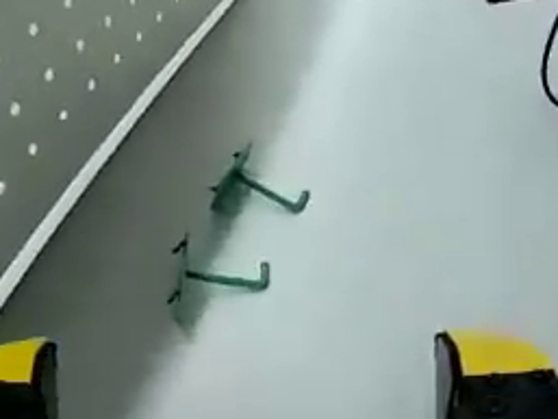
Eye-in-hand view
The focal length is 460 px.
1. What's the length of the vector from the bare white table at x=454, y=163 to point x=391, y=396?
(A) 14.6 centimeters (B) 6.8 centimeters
(A) 14.6 centimeters
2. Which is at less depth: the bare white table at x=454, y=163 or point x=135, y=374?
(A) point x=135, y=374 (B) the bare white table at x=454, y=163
(A) point x=135, y=374
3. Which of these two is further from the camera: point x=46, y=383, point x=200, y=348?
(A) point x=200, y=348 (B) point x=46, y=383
(A) point x=200, y=348
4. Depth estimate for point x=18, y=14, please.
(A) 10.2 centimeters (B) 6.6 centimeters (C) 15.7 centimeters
(C) 15.7 centimeters
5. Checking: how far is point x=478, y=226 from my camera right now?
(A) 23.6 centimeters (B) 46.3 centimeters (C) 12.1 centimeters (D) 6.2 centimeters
(A) 23.6 centimeters
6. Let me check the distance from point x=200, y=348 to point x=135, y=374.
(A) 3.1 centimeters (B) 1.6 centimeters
(A) 3.1 centimeters
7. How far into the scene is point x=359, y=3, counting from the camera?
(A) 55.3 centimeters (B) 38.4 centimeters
(B) 38.4 centimeters
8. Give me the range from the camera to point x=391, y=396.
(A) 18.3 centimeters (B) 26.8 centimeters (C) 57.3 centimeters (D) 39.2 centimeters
(A) 18.3 centimeters
